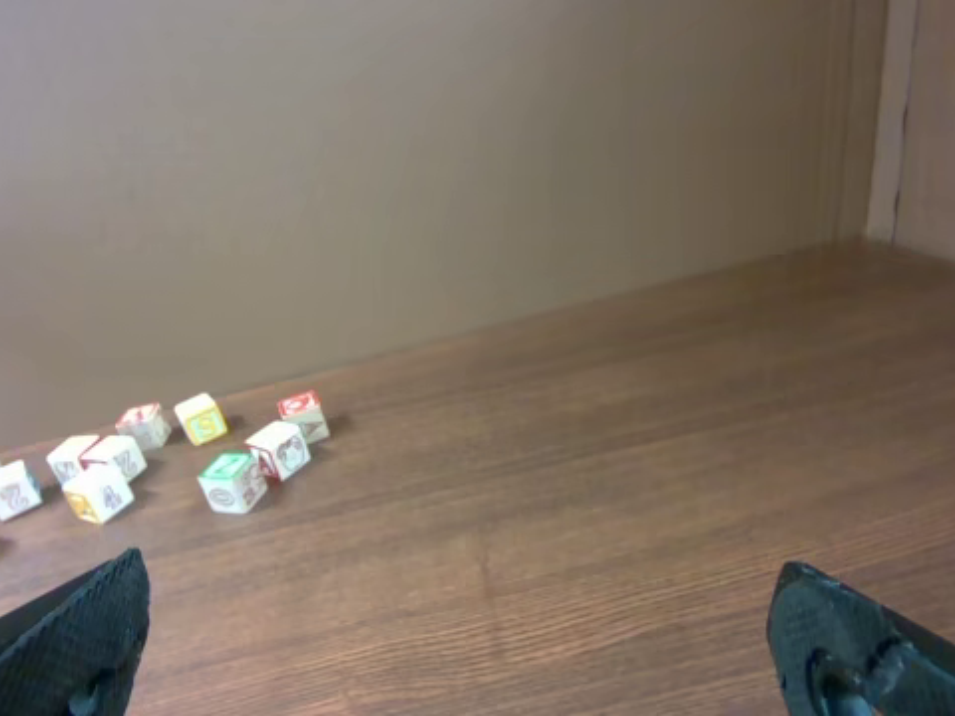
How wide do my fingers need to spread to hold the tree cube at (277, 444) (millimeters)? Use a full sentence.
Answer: The real width of the tree cube at (277, 444) is roughly 34 mm.
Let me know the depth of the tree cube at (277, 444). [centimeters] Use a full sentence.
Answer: From where the picture was taken, the tree cube at (277, 444) is about 45.8 cm away.
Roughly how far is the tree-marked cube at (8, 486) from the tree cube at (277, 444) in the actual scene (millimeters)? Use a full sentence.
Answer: In the real scene, the tree-marked cube at (8, 486) and the tree cube at (277, 444) are separated by 221 mm, point to point.
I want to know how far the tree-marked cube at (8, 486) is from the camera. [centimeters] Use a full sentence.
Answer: Seen from the camera, the tree-marked cube at (8, 486) lies at a depth of 48.9 cm.
